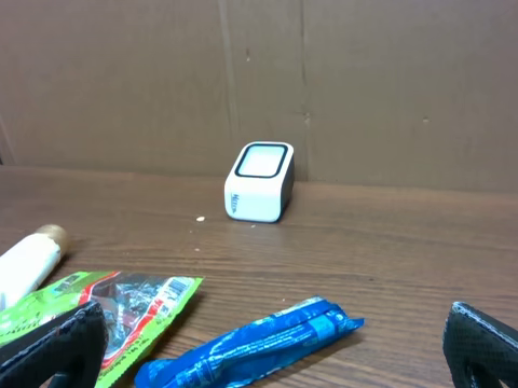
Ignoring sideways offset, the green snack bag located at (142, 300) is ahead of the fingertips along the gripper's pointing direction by 7.8 in.
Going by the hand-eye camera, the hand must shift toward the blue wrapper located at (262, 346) down.
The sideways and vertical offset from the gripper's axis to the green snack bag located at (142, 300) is 5.2 in to the left and 6.7 in down.
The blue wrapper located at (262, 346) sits 10.8 in from the camera.
